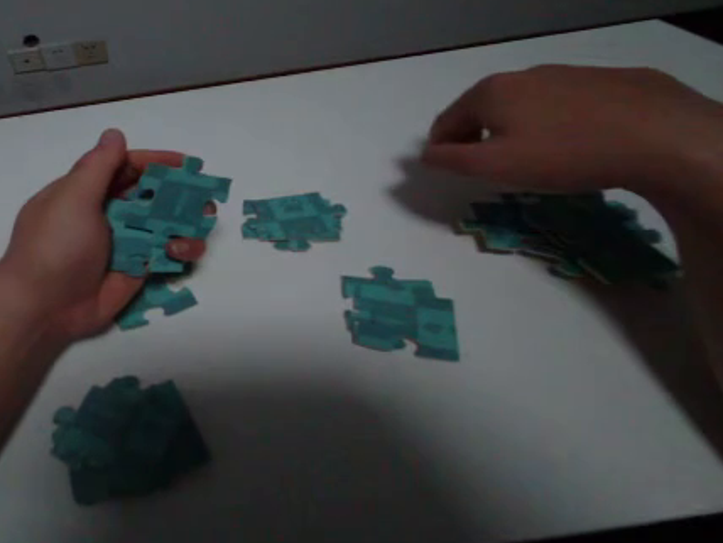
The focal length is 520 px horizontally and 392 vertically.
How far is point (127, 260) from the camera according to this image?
0.884 feet

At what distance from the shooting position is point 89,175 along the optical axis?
23.1 centimetres

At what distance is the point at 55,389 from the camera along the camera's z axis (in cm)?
26.9

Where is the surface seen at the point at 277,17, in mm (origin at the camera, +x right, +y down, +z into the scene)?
(-166, -847, 1259)

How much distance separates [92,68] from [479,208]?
119.9cm

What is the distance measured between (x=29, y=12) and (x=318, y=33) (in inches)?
30.40

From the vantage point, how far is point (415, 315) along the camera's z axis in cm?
34.8

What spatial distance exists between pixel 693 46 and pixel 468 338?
17.26 inches

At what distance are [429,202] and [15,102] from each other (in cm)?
123.3

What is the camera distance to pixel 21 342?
22.3 centimetres

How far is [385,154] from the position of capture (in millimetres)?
434

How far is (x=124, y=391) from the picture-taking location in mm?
278

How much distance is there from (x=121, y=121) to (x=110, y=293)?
0.828 feet

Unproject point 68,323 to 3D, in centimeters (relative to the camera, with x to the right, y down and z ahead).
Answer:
(-13.7, 4.0, 24.0)

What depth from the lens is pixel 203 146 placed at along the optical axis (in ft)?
1.332

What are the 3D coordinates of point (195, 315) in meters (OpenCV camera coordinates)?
(-0.095, 0.039, 0.322)

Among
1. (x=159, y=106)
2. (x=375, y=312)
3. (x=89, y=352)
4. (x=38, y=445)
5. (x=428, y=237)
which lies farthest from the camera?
(x=159, y=106)

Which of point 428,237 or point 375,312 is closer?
point 375,312

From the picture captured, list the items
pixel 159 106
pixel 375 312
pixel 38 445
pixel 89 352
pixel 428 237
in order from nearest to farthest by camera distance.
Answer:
pixel 38 445
pixel 89 352
pixel 375 312
pixel 428 237
pixel 159 106

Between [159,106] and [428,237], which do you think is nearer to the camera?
[428,237]

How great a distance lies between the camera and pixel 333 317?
13.41 inches

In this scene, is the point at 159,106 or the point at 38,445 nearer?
the point at 38,445

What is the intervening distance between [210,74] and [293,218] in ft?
3.905
